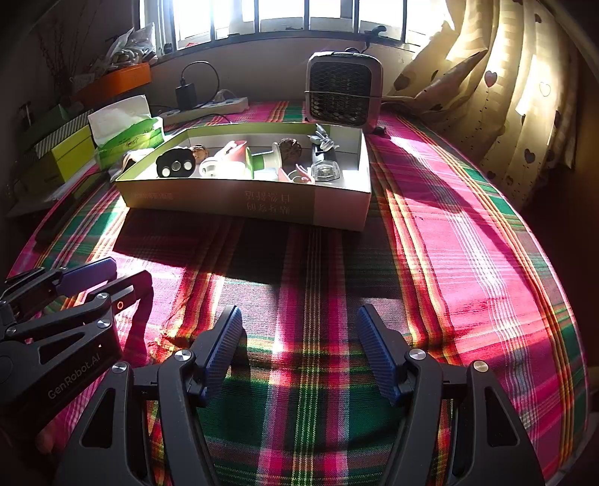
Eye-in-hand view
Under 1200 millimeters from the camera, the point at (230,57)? yes
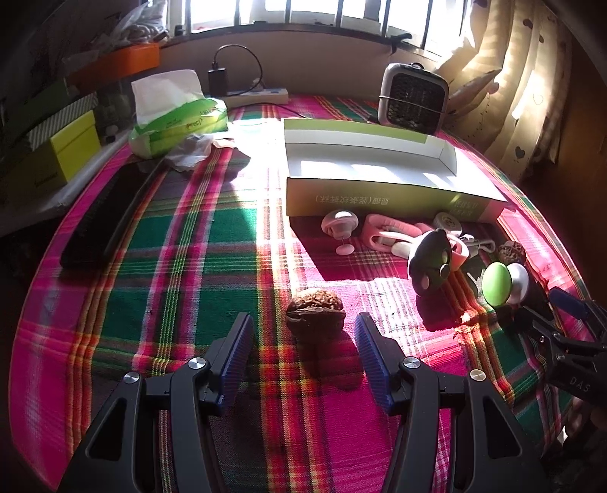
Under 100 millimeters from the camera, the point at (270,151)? no
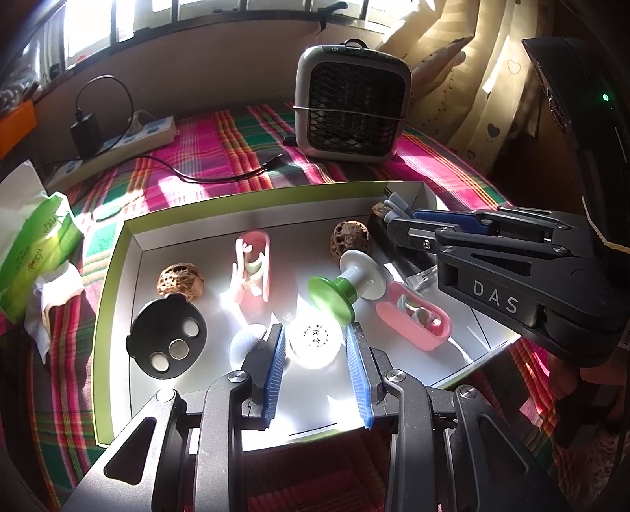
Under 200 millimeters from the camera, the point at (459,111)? no
